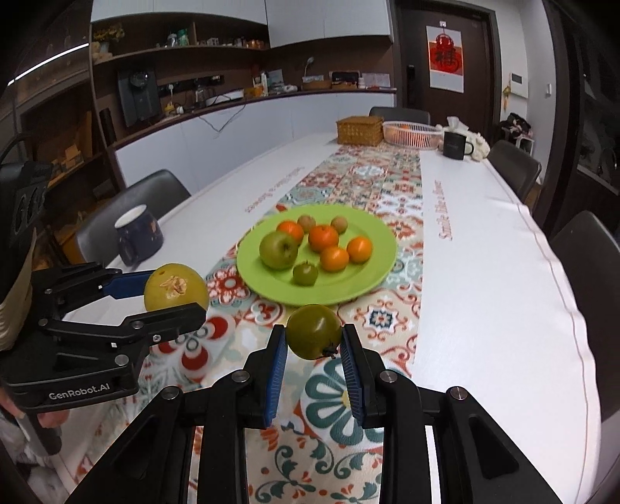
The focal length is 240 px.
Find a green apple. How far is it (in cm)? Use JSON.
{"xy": [278, 249], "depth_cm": 28.5}
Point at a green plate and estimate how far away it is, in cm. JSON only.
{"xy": [352, 282], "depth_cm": 26.9}
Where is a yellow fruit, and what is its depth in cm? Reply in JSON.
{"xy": [173, 284], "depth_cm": 12.9}
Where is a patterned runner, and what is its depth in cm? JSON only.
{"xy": [315, 455], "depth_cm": 14.7}
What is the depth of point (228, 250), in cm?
36.7
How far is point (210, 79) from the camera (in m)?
1.289
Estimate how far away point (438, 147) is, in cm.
78.1
